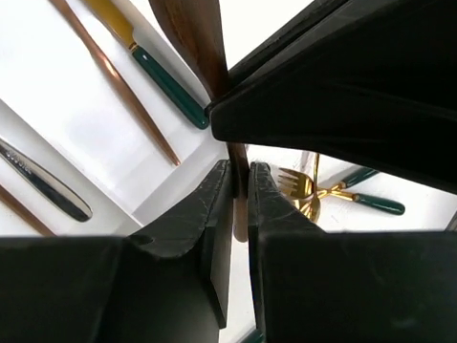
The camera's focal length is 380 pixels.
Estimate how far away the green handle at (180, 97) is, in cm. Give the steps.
Physical size: about 8.2 cm
Endpoints: (134, 47), (207, 126)
Size in pixels = sqrt((207 - 134)^2 + (126 - 47)^2) = 108 px
Distance from the camera = focal length * physical size / size in pixels = 380 * 8.2 / 108 = 28.9 cm
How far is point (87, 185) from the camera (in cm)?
27.4
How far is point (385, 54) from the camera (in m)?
0.081
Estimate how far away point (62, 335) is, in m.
0.029
